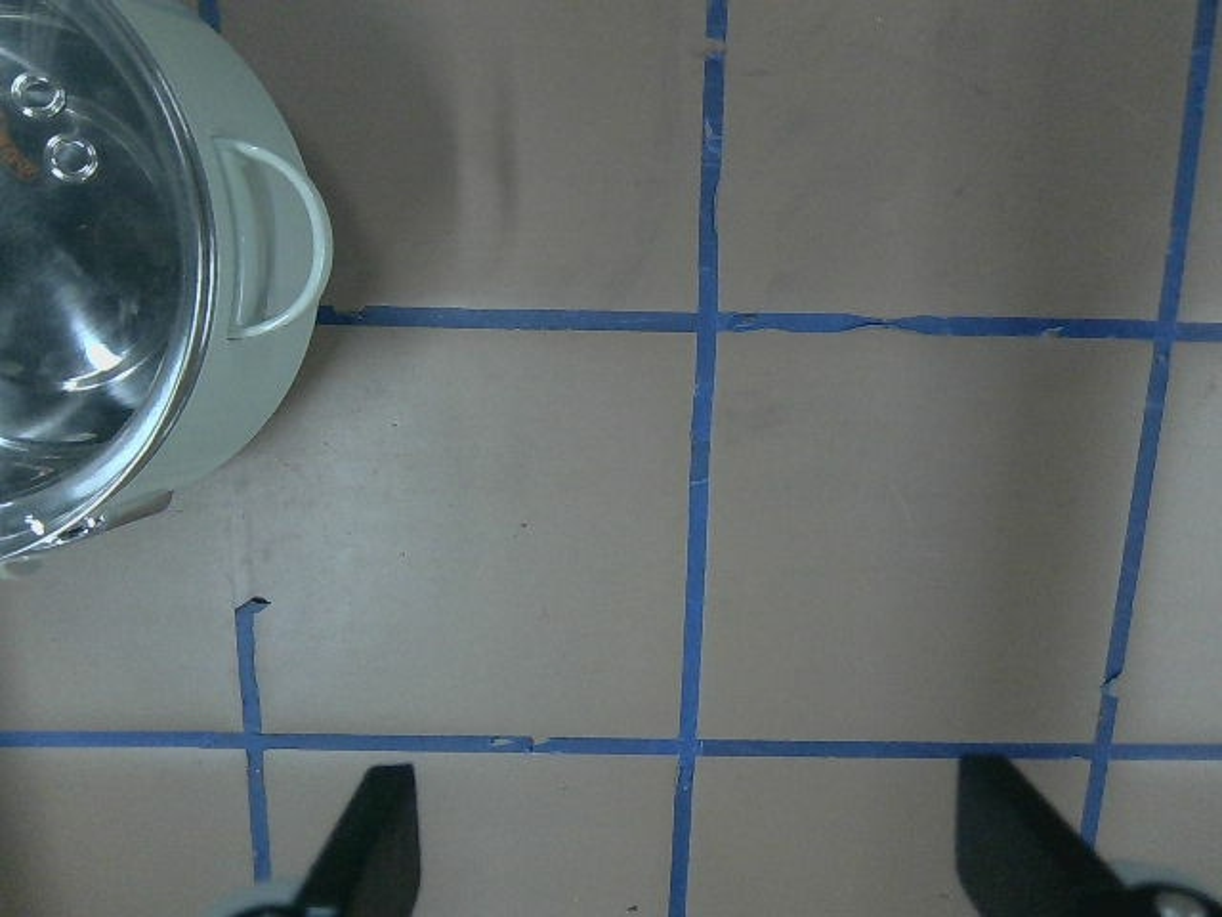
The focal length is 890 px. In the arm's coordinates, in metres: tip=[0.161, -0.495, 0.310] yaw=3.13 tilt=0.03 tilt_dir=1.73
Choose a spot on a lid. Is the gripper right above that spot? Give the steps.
Lid: at (104, 214)
Going straight down, the gripper lands at: (635, 483)
Error right in the image ≈ -0.238 m
Error up in the image ≈ 0.137 m
Image right, in the arm's axes = (cos(yaw), sin(yaw)) = (cos(3.13), sin(3.13)) = (-1.000, 0.012)
Image up, in the arm's axes = (-sin(yaw), cos(yaw)) = (-0.012, -1.000)
Move = error right * image right + error up * image up = -0.238 * (-1.000, 0.012) + 0.137 * (-0.012, -1.000) = (0.236, -0.140) m
New position = tip + move = (0.161, -0.495) + (0.236, -0.140) = (0.397, -0.635) m
Length of the move = sqrt(0.236^2 + (-0.140)^2) = 0.274 m
Lined up (within 0.02 m)? 0.274 >= 0.02, so no
